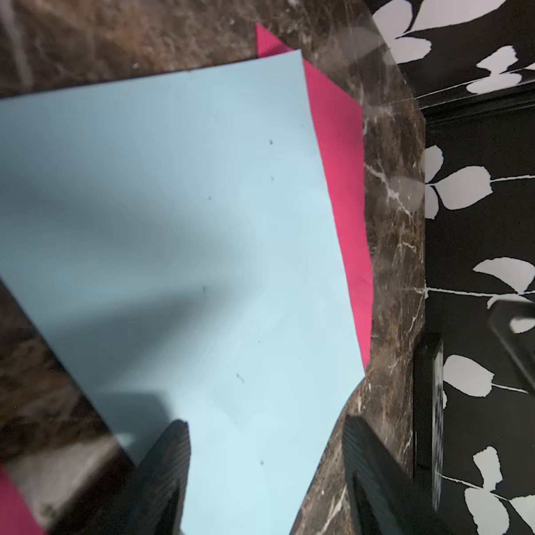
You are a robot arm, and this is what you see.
Query: The large pale blue paper sheet @ <137, 197>: left or right of the hand?
Result: Left
Query: How deep is the large pale blue paper sheet @ <137, 197> relative to the fingertips, in the gripper's pointing direction (inches)? Round it.
Result: 1 inch
